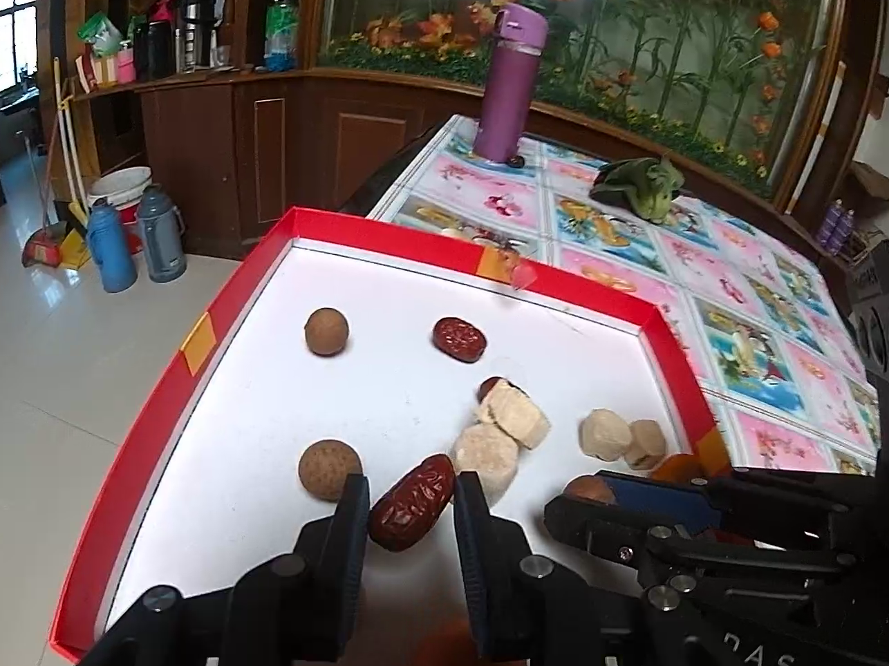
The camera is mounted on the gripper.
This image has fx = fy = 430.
Query: Does the red-rimmed white tray at (199, 497) need to be pushed right or left to be horizontally centred in the photo?
Result: right
Query: Going by the photo, to move the red-rimmed white tray at (199, 497) to where the red date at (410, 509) is, would you go right or left?
Result: right
Query: Suppose the fingers open to 30 mm. Is the red date too wide to slip between them? (yes/no)
Result: no
